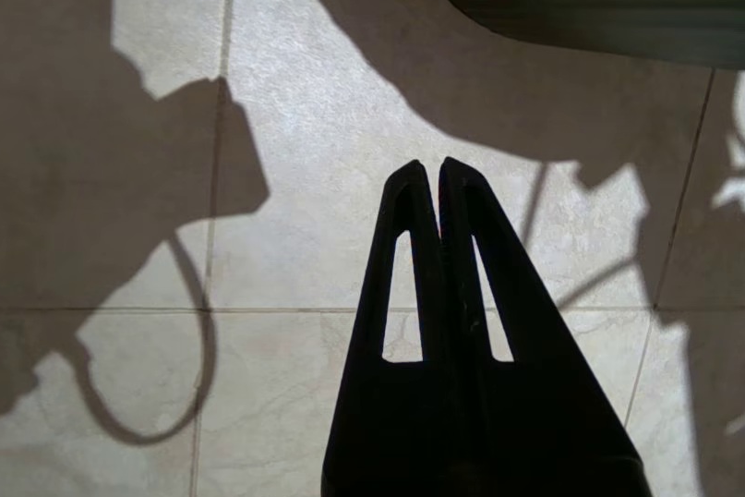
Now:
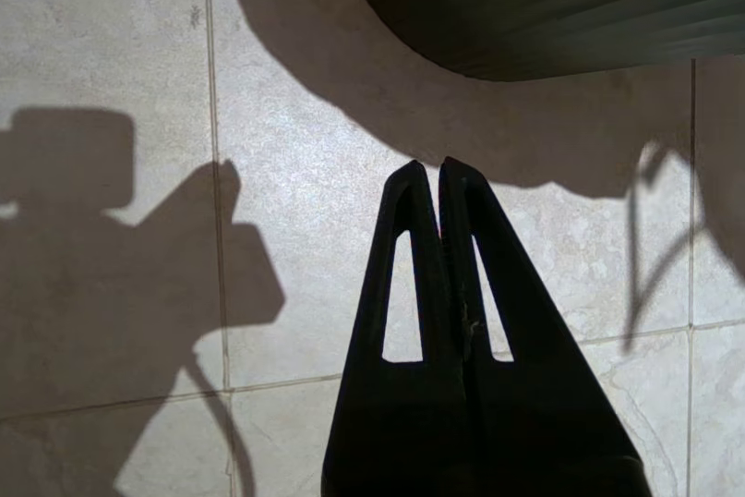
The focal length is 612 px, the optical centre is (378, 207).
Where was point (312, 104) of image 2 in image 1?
[330, 36]
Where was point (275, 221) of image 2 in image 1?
[275, 151]
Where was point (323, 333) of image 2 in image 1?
[306, 268]
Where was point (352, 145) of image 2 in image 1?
[364, 85]
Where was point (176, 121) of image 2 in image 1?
[187, 33]
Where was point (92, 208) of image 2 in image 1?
[89, 111]
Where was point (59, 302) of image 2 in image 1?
[45, 202]
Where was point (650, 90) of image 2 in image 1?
[669, 73]
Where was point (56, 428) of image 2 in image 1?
[32, 324]
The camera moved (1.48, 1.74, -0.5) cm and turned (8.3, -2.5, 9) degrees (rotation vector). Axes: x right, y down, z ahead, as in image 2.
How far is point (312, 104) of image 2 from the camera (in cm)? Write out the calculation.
In image 1: (330, 36)
Lens distortion: small
Without the rotation = (330, 36) rotated by (-8.3, 2.5, -9) degrees = (339, 136)
Parallax in y = 136 - 104 = 32 px
Pixels from centre = 136 - 207 = -71 px
Depth = (focal length * move down - pixels from centre * move ahead) / parallax = (612 * 1.74 - (-71) * (-0.5)) / 32 = (1064.88 - 35.5) / 32 = 1029.38 / 32 = 32.2 cm
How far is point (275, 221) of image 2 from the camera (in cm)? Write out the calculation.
In image 1: (275, 151)
Lens distortion: small
Without the rotation = (275, 151) rotated by (-8.3, 2.5, -9) degrees = (302, 254)
Parallax in y = 254 - 221 = 33 px
Pixels from centre = 254 - 207 = 47 px
Depth = (focal length * move down - pixels from centre * move ahead) / parallax = (612 * 1.74 - 47 * (-0.5)) / 33 = (1064.88 - (-23.5)) / 33 = 1088.38 / 33 = 33.0 cm
